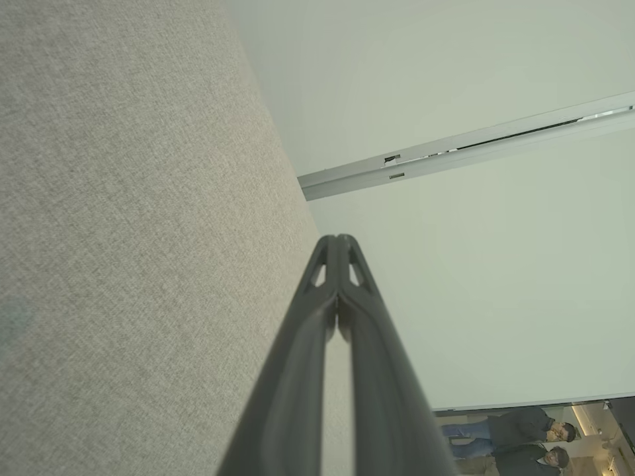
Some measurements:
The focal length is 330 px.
Please verify whether the lens is less than 90 centimeters from the spot at pixel column 282, row 88. Answer yes or no. yes
Please tell me whether the spot at pixel column 9, row 324 or the spot at pixel column 72, row 221 is farther from the camera. Answer in a sentence. It would be the spot at pixel column 72, row 221.
Can you tell if the spot at pixel column 203, row 180 is more than 50 centimeters away from the camera? Answer yes or no. no
How far is the spot at pixel column 188, row 44 from me, looking through this camera? Tell me briefly. Somewhere near 24.9 centimeters.
Let me know the depth of the spot at pixel column 593, row 77. Tell me briefly. 53.3 centimeters or so.
